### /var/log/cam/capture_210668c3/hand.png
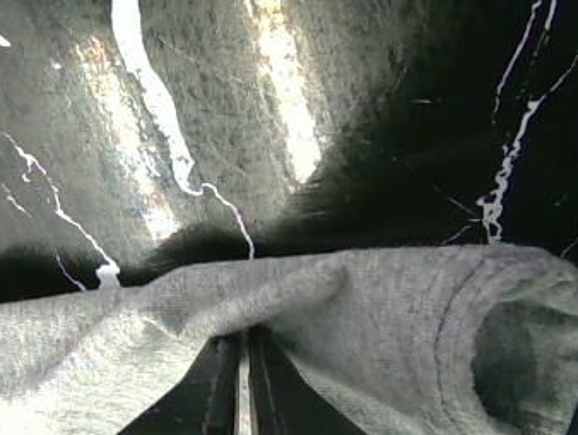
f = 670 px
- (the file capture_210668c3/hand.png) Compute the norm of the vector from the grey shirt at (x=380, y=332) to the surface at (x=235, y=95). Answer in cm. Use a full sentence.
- The actual distance between the grey shirt at (x=380, y=332) and the surface at (x=235, y=95) is close to 5.1 centimetres.
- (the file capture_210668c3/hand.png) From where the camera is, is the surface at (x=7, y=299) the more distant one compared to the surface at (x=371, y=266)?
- Yes
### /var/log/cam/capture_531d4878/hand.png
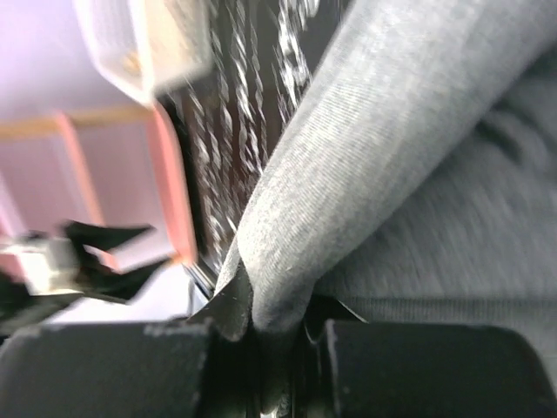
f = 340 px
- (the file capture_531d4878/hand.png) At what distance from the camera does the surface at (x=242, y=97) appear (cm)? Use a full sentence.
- The surface at (x=242, y=97) lies at roughly 44.1 centimetres from the camera.
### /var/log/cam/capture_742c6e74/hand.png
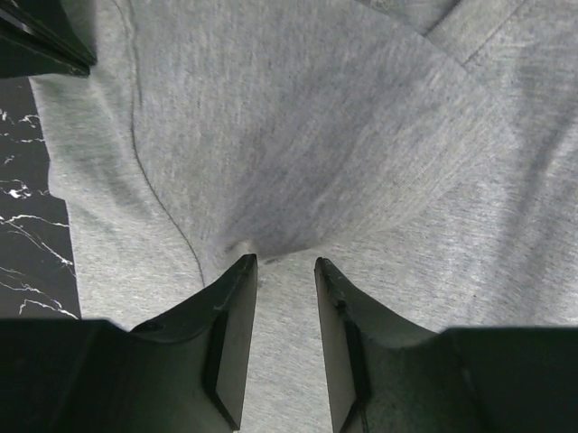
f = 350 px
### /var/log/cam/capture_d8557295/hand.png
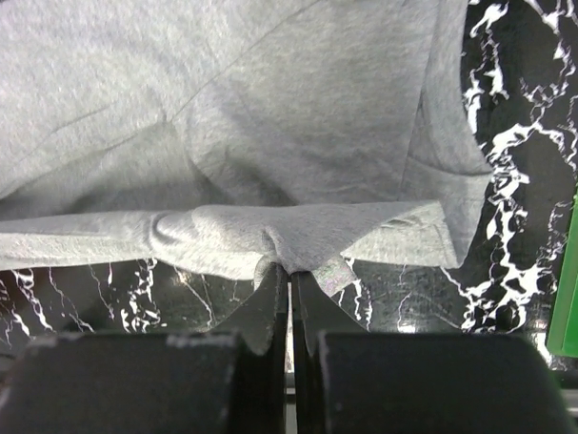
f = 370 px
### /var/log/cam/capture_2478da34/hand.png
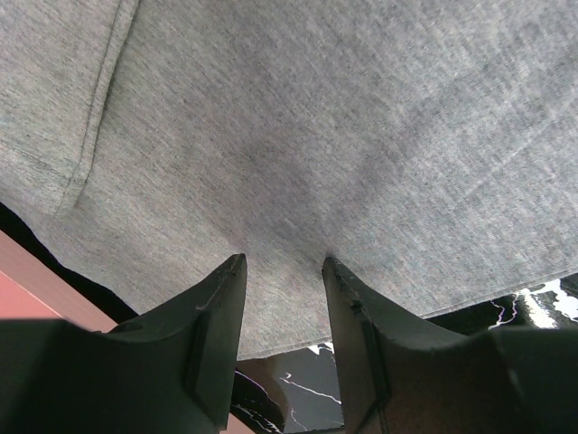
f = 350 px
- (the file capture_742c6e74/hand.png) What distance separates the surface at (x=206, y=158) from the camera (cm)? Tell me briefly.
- The depth of the surface at (x=206, y=158) is 17.7 centimetres.
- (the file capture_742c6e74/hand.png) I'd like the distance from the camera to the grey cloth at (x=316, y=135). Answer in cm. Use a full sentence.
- In camera coordinates, the grey cloth at (x=316, y=135) has a depth of 15.3 centimetres.
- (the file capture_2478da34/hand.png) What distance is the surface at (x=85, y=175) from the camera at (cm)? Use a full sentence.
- Measured from the camera, the surface at (x=85, y=175) is 15.5 centimetres away.
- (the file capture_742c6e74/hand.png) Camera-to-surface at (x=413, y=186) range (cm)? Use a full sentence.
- The surface at (x=413, y=186) lies at roughly 14.6 centimetres from the camera.
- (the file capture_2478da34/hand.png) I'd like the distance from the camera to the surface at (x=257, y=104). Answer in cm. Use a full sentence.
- The surface at (x=257, y=104) lies at roughly 11.5 centimetres from the camera.
